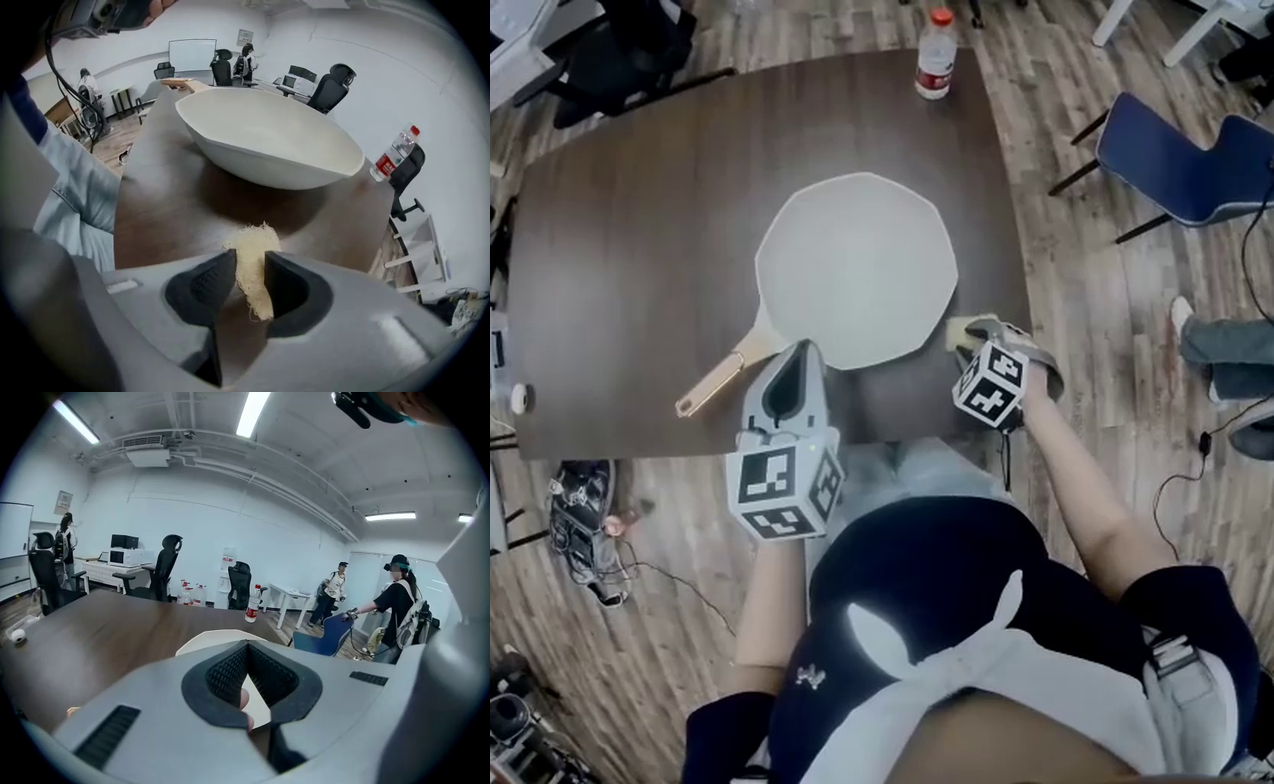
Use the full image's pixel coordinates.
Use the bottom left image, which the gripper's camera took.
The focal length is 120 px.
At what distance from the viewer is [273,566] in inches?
110.22

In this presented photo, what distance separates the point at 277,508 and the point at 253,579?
1.978 m

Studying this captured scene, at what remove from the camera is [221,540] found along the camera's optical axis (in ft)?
7.807

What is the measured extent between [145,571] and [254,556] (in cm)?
227.7

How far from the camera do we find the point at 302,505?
2.457 meters

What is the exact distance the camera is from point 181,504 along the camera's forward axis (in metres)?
2.017

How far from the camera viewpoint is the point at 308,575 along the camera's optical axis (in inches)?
125.99

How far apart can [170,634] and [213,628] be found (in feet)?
0.655

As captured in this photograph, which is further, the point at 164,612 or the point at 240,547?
the point at 240,547

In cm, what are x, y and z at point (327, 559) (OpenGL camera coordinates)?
(270.4, 86.3, -340.7)

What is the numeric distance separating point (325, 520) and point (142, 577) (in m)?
4.746

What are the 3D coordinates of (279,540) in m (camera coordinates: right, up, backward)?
(0.830, 1.134, -2.767)

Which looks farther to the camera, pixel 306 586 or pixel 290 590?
pixel 306 586

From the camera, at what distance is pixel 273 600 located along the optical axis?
10.165 feet

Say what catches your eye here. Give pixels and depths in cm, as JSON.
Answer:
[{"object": "pan", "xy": [202, 641], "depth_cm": 33.2}]

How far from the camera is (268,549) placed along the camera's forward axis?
2705 millimetres

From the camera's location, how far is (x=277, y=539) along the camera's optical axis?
9.012 ft

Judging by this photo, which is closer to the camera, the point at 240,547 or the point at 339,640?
the point at 339,640
